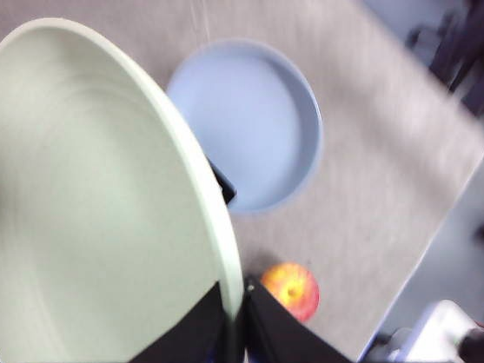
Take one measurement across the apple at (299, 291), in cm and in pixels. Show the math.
Actual size ~ 6.8 cm
Edge pixels: (274, 266), (315, 307)
Size in the image = sqrt((315 - 274)**2 + (307 - 266)**2) = 58 px
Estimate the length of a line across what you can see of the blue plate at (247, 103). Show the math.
Actual size ~ 18.5 cm
Edge pixels: (213, 43), (293, 192)
Size in the image = sqrt((293 - 213)**2 + (192 - 43)**2) = 169 px
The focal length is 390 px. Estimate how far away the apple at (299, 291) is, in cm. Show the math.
Depth = focal length * actual size / size in the image = 390 * 6.8 / 58 = 45.7 cm
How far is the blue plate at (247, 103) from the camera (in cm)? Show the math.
Depth = focal length * actual size / size in the image = 390 * 18.5 / 169 = 42.7 cm
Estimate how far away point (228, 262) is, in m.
0.105
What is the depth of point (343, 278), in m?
0.556
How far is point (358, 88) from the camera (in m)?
0.706
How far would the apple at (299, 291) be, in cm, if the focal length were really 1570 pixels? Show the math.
Depth = focal length * actual size / size in the image = 1570 * 6.8 / 58 = 184.1 cm
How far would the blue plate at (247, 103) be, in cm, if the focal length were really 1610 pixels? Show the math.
Depth = focal length * actual size / size in the image = 1610 * 18.5 / 169 = 176.2 cm
